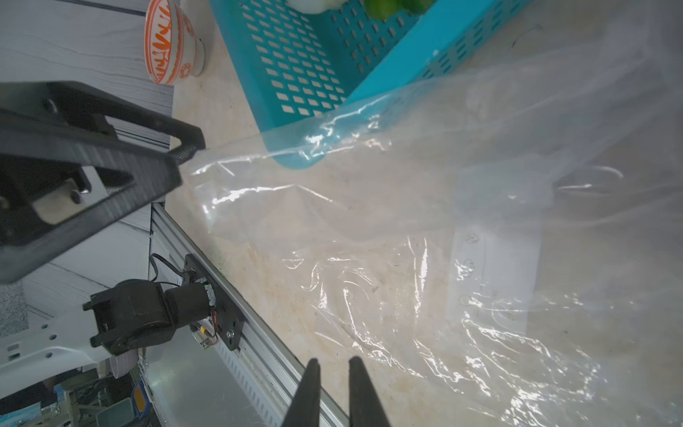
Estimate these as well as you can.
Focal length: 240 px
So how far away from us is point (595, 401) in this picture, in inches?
5.8 in from the camera.

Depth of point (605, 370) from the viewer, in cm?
14.3 cm from the camera.

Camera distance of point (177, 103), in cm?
That's 45.8 cm.

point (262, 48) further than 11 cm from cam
yes

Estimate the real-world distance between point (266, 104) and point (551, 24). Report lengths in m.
0.178 m

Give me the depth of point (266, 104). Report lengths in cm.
The camera is 15.0 cm from point (266, 104).

